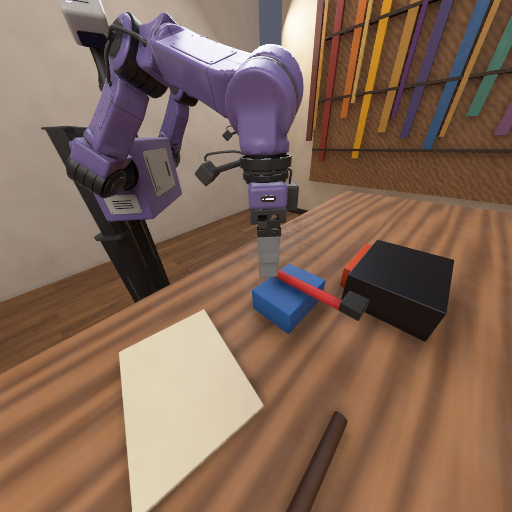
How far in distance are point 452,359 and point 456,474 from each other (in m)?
0.147

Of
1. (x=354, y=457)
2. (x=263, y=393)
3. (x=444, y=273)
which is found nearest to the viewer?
(x=354, y=457)

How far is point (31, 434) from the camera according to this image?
9.11 inches

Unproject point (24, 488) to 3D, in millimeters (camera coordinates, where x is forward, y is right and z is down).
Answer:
(195, -241, 242)

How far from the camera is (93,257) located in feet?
6.720

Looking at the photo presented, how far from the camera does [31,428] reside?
0.236m

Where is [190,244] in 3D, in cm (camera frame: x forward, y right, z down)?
(242.1, -84.7, -14.9)

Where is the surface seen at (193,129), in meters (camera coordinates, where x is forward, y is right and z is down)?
(2.334, -0.779, -1.576)

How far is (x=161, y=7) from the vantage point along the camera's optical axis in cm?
176.2

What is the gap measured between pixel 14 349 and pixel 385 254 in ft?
7.232

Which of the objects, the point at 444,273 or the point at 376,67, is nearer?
the point at 444,273

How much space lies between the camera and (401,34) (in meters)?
1.607

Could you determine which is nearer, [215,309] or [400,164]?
[215,309]

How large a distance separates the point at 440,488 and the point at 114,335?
1.562 feet

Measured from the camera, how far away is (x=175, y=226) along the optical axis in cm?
260.0

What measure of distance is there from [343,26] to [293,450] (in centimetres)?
305.1

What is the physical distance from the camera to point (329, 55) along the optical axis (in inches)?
78.34

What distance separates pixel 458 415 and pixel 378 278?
0.625ft

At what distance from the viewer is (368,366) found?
0.917 feet

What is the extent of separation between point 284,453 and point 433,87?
2.639 meters

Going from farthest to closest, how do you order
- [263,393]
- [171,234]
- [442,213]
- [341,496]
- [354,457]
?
[171,234]
[442,213]
[263,393]
[354,457]
[341,496]

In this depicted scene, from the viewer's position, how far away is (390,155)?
198.9cm

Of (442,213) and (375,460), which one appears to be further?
(442,213)
